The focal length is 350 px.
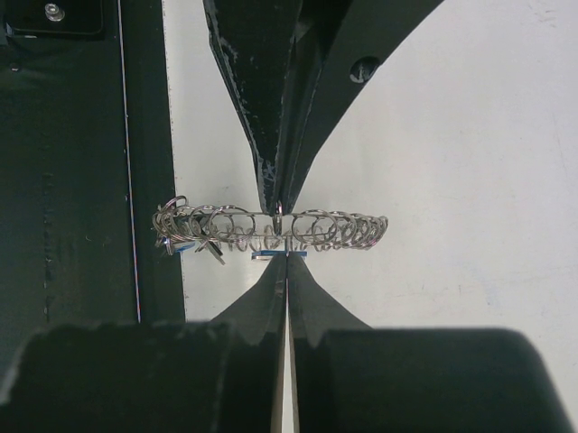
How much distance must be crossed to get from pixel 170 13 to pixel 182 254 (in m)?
0.223

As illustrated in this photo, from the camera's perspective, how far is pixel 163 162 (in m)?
0.302

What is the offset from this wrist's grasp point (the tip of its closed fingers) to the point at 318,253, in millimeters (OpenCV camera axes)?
(27, 12, 174)

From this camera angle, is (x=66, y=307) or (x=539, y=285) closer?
(x=66, y=307)

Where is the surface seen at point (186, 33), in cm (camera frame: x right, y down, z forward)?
(-9.6, -17.4, 32.4)

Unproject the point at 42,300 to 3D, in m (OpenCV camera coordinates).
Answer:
(-0.185, 0.060, 0.261)

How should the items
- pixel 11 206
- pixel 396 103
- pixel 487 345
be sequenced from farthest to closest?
pixel 396 103, pixel 11 206, pixel 487 345

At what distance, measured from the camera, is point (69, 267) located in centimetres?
26.9

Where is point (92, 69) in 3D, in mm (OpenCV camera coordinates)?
(-167, -129, 294)

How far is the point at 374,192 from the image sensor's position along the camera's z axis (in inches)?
13.67

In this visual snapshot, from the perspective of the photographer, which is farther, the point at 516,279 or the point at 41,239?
the point at 516,279

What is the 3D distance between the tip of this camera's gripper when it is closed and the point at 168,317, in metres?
0.179

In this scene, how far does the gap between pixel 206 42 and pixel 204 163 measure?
11.8 centimetres

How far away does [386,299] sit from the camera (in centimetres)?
33.4

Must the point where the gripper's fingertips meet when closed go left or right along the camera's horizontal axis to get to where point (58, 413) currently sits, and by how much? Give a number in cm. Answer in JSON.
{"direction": "left", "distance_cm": 1.8}

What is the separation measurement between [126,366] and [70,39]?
0.352m

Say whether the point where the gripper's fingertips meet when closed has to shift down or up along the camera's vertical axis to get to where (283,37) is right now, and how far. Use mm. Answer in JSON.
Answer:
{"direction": "up", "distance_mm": 61}

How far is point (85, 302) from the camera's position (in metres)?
0.269

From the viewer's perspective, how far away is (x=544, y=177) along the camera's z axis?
0.405 meters

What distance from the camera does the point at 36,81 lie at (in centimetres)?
28.1

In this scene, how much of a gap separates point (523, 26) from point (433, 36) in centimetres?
13.5

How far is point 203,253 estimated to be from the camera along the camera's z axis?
0.299 metres

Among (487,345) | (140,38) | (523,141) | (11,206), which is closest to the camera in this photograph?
(487,345)

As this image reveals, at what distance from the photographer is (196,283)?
29.4 cm

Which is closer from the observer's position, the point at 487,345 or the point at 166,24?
the point at 487,345

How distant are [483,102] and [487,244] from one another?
0.536ft

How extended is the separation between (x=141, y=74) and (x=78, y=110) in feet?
0.203
